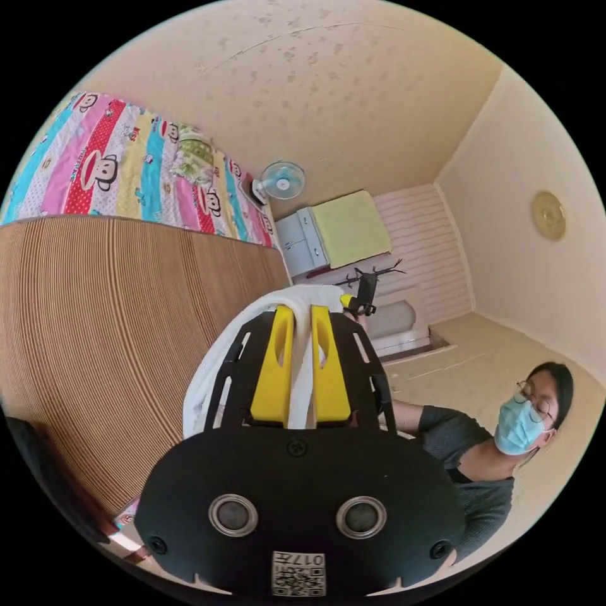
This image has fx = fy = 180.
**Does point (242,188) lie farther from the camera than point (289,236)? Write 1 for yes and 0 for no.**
0

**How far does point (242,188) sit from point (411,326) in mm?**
2991

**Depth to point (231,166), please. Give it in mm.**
1036

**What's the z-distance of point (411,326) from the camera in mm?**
2652

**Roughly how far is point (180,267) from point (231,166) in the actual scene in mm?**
1075

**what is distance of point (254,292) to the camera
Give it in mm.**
981

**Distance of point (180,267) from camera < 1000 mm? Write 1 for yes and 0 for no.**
1

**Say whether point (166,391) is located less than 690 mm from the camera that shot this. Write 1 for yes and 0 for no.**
1

